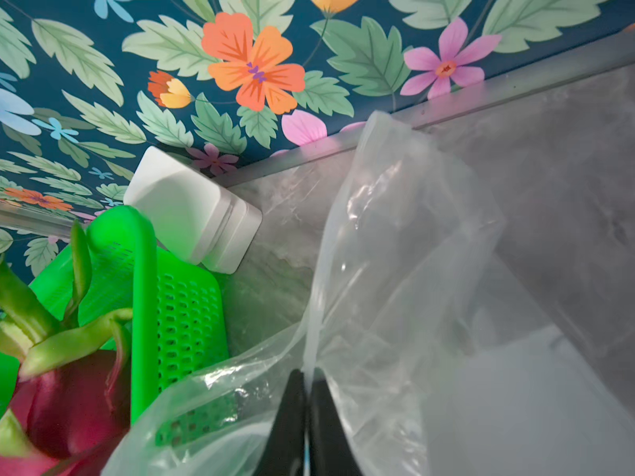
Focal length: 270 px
(1) What is the separation between the fingertips and the green basket at (141, 278)?
Solution: 11.9 cm
